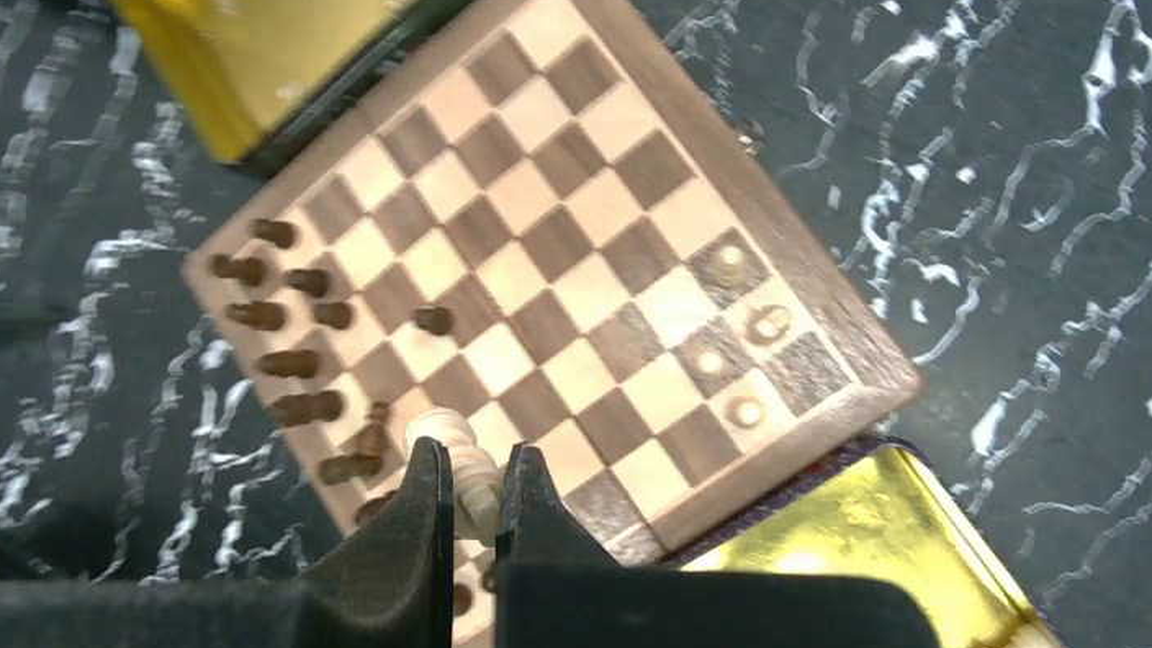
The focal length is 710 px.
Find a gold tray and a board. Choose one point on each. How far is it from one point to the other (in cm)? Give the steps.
Gold tray: pixel (877, 524), depth ≈ 34.2 cm
Board: pixel (531, 190), depth ≈ 36.3 cm
Difference in the image plane ≈ 23.7 cm
Depth difference = 36.3 - 34.2 = 2.1 cm
Distance = √(difference in the image plane² + depth difference²) = √(23.7² + 2.1²) = 23.8 cm
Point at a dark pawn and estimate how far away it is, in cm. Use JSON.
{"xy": [308, 280], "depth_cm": 37.5}
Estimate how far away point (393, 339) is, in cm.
38.2
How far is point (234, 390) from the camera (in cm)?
43.6
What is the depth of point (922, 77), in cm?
34.0
